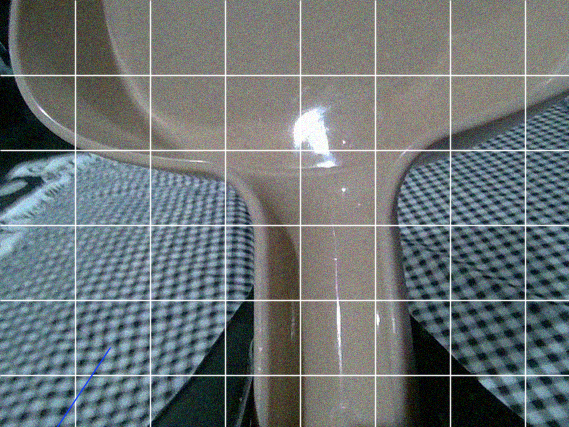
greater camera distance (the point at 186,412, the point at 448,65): The point at 448,65
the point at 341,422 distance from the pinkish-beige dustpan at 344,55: 128 millimeters
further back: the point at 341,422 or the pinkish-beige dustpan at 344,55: The pinkish-beige dustpan at 344,55
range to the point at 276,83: 158 millimeters
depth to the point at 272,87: 158 millimeters
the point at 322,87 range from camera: 152 millimeters
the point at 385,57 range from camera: 149 millimeters
